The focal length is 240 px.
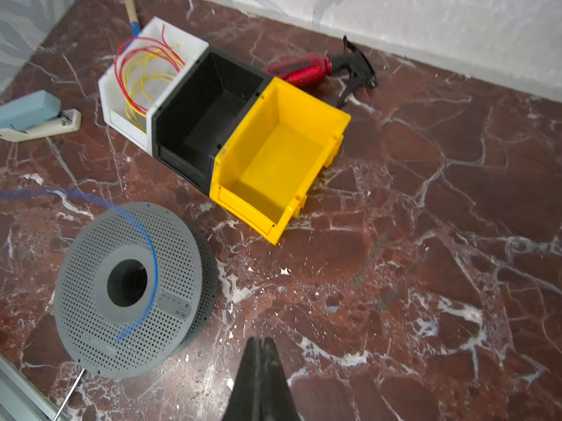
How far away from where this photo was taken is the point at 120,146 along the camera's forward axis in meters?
0.408

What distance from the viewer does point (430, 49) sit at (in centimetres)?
44.5

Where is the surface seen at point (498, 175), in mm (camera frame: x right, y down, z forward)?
(305, -46, 370)

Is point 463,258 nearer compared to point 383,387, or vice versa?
point 383,387

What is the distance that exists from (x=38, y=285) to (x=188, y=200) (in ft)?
0.908

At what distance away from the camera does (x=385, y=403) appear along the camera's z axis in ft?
0.984

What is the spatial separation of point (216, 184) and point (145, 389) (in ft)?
0.925

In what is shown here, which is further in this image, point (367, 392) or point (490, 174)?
point (490, 174)

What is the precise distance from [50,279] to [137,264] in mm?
187

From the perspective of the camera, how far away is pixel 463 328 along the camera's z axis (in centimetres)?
32.0

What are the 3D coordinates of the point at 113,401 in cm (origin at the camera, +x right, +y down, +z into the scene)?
(-23.2, 24.7, 30.3)

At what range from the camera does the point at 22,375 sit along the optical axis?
313 mm

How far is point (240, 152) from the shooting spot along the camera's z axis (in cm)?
33.7

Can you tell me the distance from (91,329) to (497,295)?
50.7 centimetres

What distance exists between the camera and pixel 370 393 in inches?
11.92

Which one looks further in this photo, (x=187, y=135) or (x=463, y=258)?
(x=187, y=135)

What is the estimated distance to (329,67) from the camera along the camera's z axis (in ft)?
1.282
